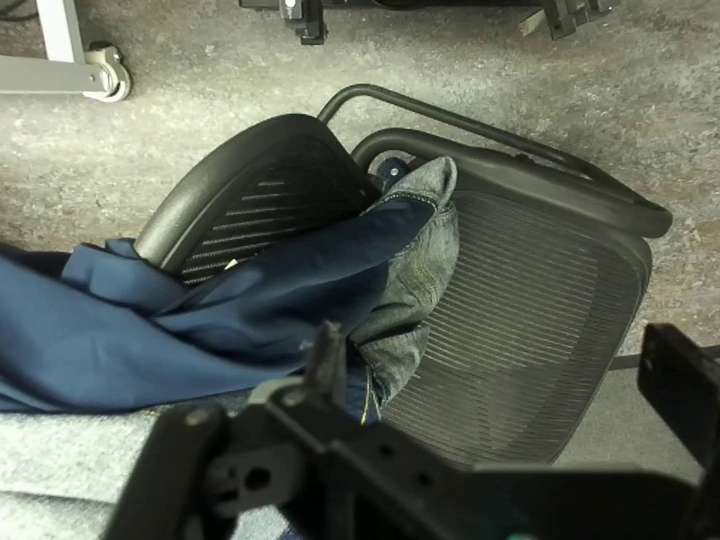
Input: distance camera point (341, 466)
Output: 91 mm
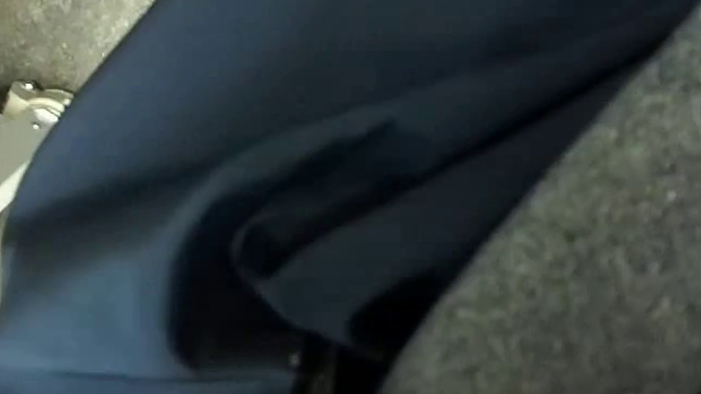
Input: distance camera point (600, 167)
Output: 105 mm
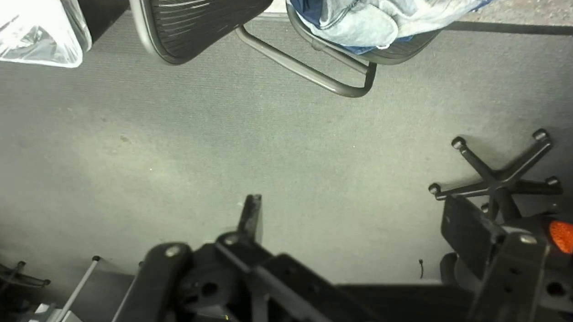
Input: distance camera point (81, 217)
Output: 2328 mm
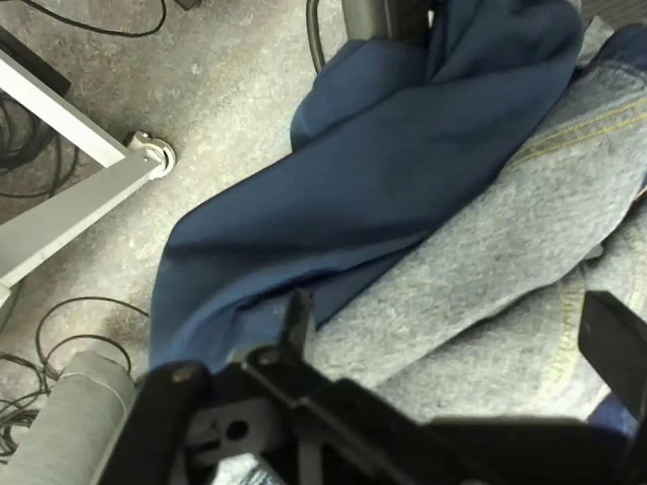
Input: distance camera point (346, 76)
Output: 228 mm
